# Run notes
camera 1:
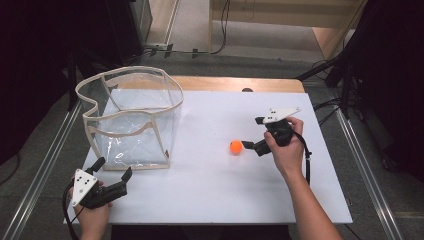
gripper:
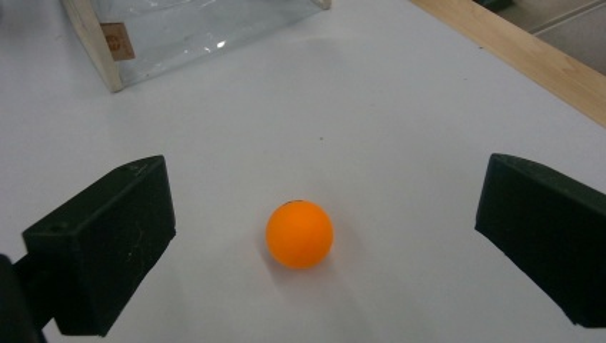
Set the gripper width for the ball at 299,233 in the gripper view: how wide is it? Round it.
4 centimetres
